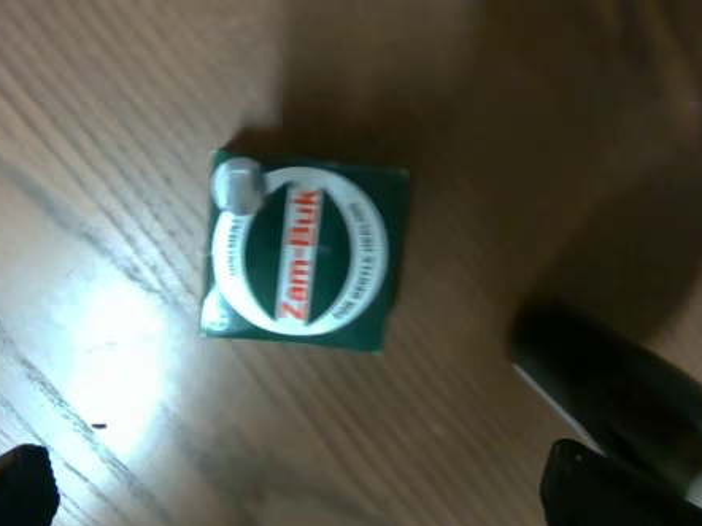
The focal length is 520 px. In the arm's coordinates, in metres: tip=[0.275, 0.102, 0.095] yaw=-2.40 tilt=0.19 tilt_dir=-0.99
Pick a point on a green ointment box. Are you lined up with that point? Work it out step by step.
Green ointment box: pixel (302, 267)
Spot straight below the gripper: (276, 325)
Offset right in the image: about 0.008 m
Offset up in the image: about 0.019 m
Image right, in the arm's axes = (cos(yaw), sin(yaw)) = (cos(-2.40), sin(-2.40)) = (-0.737, -0.675)
Image up, in the arm's axes = (-sin(yaw), cos(yaw)) = (0.675, -0.737)
Move = offset right * image right + offset up * image up = 0.008 * (-0.737, -0.675) + 0.019 * (0.675, -0.737) = (0.007, -0.019) m
Goal = tip + move = (0.275, 0.102) + (0.007, -0.019) = (0.282, 0.083) m
Distance to move = sqrt(0.007^2 + (-0.019)^2) = 0.02025 m
Lined up (within 0.02 m)? 0.02025 >= 0.02, so no
